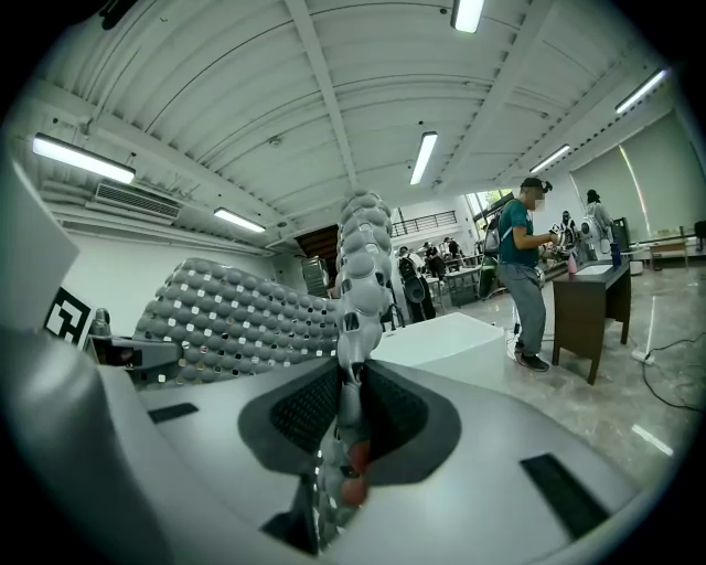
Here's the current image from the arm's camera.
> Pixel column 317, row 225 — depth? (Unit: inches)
151.4 in.
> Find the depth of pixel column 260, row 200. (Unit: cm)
253.6 cm.
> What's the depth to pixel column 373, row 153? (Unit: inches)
82.6 in.
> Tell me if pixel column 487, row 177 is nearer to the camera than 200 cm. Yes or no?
No.
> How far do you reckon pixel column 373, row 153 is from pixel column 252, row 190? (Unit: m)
1.943 m.
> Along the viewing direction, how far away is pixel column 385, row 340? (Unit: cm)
136.1 cm.
